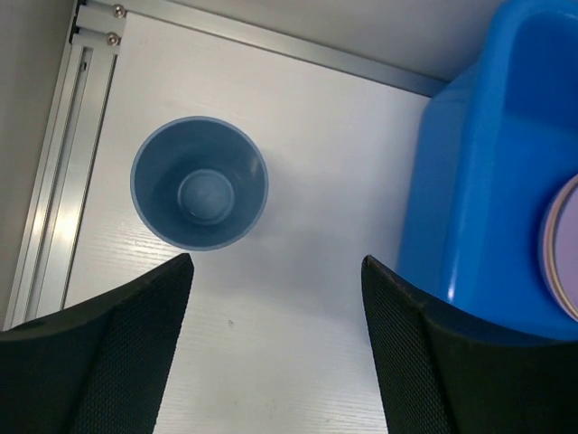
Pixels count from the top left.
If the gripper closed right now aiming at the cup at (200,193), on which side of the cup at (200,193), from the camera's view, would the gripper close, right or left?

right

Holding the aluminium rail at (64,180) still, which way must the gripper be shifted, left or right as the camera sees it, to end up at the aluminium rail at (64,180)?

left

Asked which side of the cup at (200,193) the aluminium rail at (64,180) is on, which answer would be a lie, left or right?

right

